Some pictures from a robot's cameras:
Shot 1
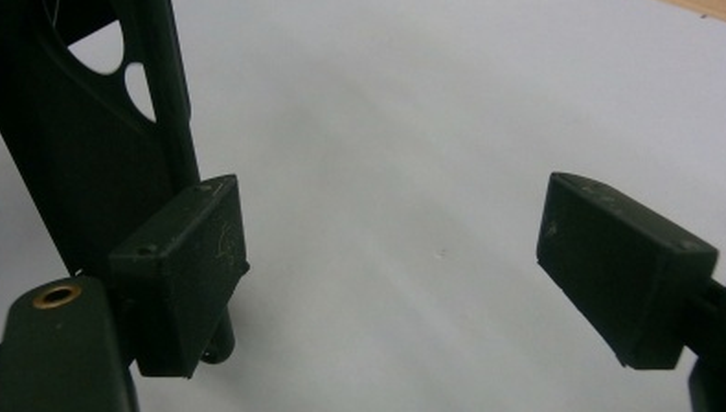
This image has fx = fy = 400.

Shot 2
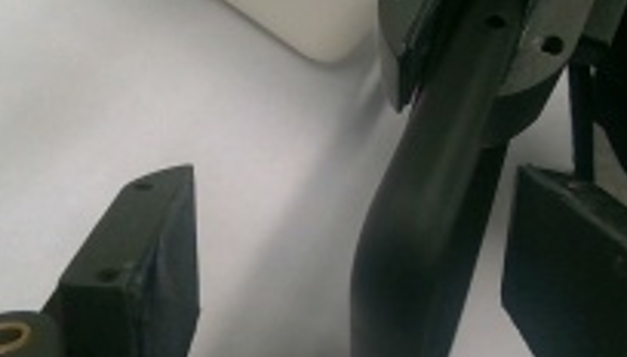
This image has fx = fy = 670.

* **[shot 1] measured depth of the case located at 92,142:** 0.125 metres
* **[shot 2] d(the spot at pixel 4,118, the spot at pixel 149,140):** 0.054 metres
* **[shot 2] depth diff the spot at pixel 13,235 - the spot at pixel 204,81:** -0.078 metres
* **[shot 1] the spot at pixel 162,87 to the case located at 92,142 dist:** 0.041 metres
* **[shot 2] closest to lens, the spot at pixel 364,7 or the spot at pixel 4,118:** the spot at pixel 4,118
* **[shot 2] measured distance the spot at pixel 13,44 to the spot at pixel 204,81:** 0.079 metres
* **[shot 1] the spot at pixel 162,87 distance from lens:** 0.103 metres
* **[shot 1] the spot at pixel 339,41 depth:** 0.324 metres
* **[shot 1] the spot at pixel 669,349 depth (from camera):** 0.075 metres
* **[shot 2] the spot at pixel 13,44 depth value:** 0.261 metres
